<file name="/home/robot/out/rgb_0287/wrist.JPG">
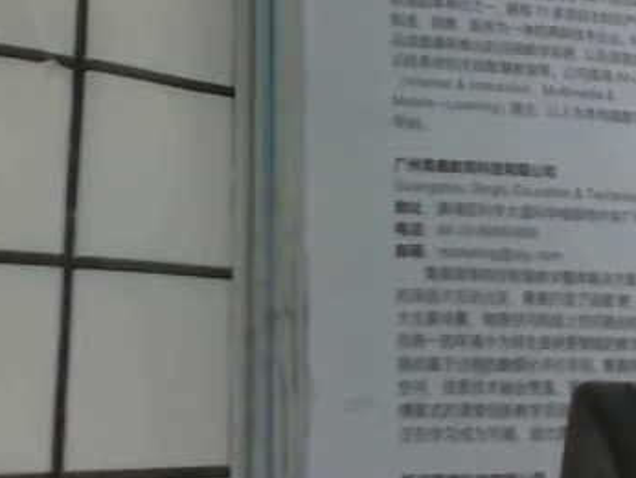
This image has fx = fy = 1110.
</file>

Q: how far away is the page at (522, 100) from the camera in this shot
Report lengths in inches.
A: 12.6
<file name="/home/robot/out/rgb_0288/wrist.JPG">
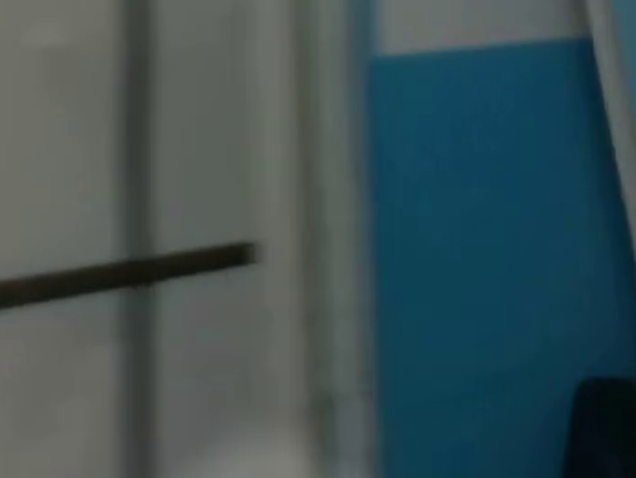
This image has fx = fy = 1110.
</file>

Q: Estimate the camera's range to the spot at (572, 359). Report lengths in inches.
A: 4.9
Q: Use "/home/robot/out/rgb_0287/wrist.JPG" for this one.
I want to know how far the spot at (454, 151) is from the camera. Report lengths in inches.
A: 11.9
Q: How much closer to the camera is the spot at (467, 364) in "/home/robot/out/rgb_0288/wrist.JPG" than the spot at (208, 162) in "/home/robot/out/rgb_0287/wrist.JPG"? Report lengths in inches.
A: 5.1
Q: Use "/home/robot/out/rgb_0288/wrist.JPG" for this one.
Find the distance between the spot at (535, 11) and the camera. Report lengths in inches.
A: 5.1
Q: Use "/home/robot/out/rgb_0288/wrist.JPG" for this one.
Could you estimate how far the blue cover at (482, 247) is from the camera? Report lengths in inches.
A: 5.1
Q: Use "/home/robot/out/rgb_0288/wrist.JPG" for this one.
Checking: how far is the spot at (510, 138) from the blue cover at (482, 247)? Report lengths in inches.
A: 0.5
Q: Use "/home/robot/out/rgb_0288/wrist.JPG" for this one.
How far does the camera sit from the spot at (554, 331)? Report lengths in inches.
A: 5.0
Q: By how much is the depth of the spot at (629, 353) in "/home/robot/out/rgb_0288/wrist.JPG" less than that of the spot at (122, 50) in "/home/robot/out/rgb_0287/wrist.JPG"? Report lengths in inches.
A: 4.9
